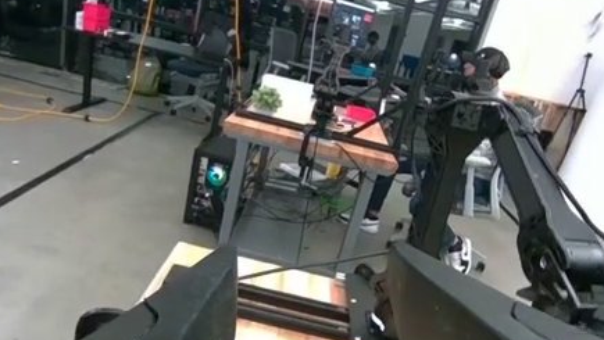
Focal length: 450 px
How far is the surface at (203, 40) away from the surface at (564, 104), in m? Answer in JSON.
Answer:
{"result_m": 3.83}
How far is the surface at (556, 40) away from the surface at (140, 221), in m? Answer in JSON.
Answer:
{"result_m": 4.33}
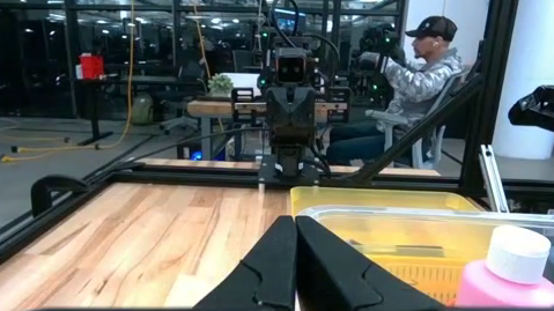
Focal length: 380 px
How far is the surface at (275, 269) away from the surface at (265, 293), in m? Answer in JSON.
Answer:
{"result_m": 0.01}
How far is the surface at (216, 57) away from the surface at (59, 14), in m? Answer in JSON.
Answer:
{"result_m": 2.18}
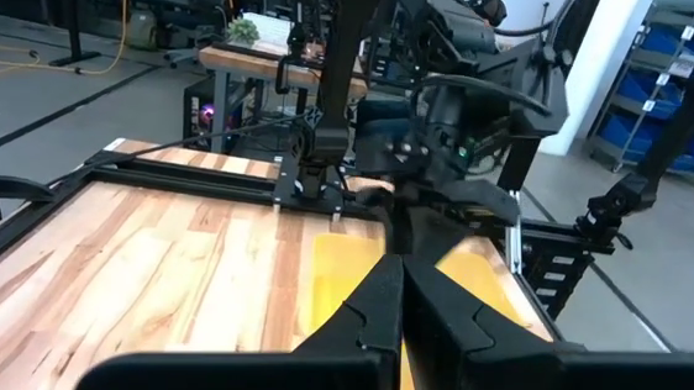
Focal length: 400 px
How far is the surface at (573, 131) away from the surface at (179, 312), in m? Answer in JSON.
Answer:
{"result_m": 4.82}
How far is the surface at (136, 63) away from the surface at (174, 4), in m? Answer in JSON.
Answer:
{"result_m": 0.77}
